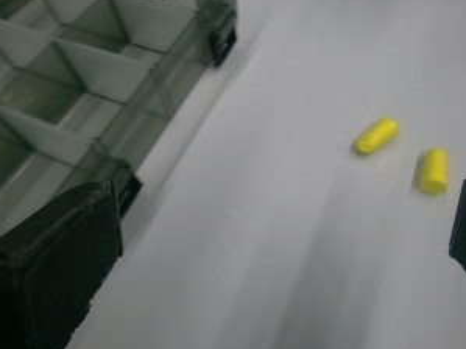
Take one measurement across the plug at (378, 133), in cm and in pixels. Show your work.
Physical size ≈ 2.7 cm
Opposite edges: (357, 151), (395, 121)
Apparent size = √((395 − 357)² + (151 − 121)²) = 48 px
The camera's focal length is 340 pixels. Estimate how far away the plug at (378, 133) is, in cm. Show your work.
Depth = focal length × physical size ÷ apparent size = 340 × 2.7 ÷ 48 = 19.1 cm
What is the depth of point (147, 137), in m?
0.185
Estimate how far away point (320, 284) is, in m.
0.158
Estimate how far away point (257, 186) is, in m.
0.183
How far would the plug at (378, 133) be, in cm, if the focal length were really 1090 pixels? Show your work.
Depth = focal length × physical size ÷ apparent size = 1090 × 2.7 ÷ 48 = 61.3 cm
